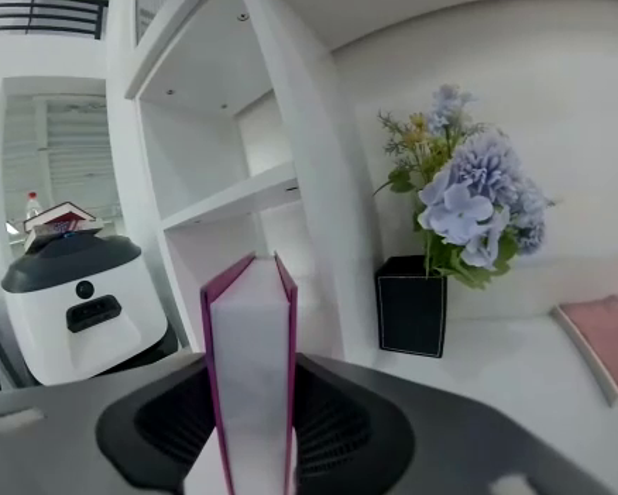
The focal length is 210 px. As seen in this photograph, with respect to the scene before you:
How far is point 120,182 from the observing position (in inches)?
36.74

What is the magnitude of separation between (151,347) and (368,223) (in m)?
0.723

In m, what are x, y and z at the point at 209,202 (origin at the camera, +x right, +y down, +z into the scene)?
(-0.117, -0.055, 0.233)

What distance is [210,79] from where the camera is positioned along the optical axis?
0.304 m

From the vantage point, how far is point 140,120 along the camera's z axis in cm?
26.2

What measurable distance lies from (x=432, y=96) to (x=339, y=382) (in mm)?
419

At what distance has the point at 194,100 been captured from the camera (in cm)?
34.1

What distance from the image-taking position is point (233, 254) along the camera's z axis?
1.342 ft

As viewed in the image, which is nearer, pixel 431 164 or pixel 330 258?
pixel 330 258

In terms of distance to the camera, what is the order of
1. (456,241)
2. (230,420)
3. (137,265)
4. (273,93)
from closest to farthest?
1. (230,420)
2. (456,241)
3. (273,93)
4. (137,265)

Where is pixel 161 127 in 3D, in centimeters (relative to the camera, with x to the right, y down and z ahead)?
(-25.2, -22.1, 29.5)

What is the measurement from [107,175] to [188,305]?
389.8 cm

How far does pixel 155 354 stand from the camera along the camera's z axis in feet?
1.760

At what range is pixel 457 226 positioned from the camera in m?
0.149

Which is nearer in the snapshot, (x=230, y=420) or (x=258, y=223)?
(x=230, y=420)

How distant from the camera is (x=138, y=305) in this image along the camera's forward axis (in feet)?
1.753

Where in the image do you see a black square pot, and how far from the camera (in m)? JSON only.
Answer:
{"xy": [412, 306], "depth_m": 0.276}

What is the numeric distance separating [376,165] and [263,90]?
29.0cm
